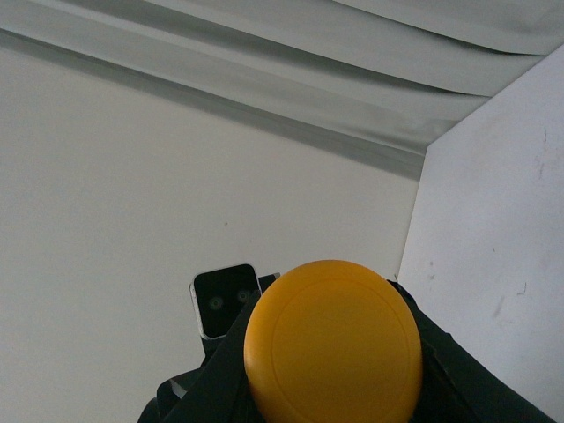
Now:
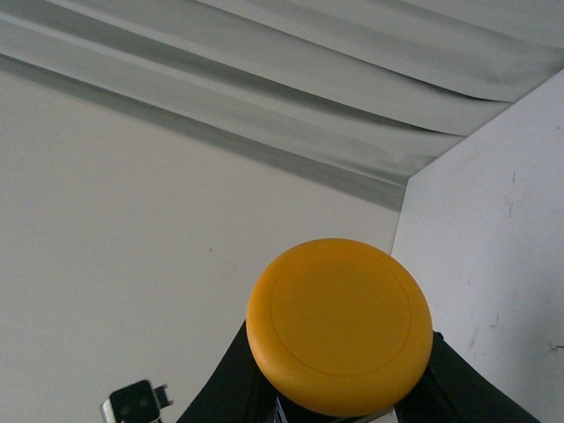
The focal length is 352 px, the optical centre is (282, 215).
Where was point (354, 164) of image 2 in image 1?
[370, 132]
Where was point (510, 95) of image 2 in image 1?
[542, 47]
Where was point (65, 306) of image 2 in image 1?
[85, 283]
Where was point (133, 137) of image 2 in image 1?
[142, 112]
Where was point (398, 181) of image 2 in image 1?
[417, 148]
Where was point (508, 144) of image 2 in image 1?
[538, 101]
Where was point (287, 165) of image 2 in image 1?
[300, 135]
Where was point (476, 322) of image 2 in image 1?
[501, 290]
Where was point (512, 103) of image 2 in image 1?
[544, 56]
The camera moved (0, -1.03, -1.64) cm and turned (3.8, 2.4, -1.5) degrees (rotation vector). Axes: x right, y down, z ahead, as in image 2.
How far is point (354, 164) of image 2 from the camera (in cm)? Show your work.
Same point in image 1: (370, 132)
Lens distortion: small
With the camera's turn undone = (370, 132) rotated by (-3.8, -2.4, 1.5) degrees = (355, 159)
Disparity in y = 159 − 164 = -5 px, too small to triangulate
Estimated depth ≈ 86.8 cm
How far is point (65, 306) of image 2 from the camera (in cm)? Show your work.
Same point in image 1: (85, 283)
Lens distortion: small
With the camera's turn undone = (85, 283) rotated by (-3.8, -2.4, 1.5) degrees = (60, 304)
Disparity in x = 60 − 65 = -5 px, too small to triangulate
Estimated depth ≈ 78.2 cm
